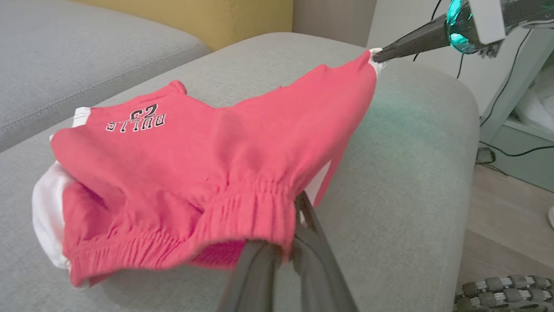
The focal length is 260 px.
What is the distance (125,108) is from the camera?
12.39 inches

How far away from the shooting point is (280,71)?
0.44 m

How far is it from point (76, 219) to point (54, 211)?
30 mm

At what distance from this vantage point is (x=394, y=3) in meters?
1.04

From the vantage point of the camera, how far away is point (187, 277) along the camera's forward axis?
0.18 m

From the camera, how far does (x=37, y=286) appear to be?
0.18 metres

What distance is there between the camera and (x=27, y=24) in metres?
0.72

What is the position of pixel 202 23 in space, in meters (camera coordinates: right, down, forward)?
(-0.200, -0.359, 0.726)

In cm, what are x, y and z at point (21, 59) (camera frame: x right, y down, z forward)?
(-53.2, -20.3, 53.8)

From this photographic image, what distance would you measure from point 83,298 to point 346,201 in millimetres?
219

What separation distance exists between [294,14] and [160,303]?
3.127 ft

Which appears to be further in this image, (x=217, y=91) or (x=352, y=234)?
(x=217, y=91)

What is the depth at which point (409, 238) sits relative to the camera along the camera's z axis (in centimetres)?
21.7

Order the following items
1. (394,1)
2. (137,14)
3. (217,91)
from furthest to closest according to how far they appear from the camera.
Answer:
(394,1), (137,14), (217,91)

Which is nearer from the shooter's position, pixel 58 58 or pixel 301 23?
pixel 58 58

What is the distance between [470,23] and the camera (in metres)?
0.22

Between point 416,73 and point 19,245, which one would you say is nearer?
point 19,245

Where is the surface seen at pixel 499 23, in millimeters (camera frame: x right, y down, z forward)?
(186, -112, 209)

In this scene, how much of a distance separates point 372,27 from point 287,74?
906 millimetres

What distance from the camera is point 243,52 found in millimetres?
508

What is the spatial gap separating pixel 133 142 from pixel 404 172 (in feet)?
0.93

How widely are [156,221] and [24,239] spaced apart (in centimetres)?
14.1

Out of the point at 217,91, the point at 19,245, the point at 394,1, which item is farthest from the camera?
the point at 394,1
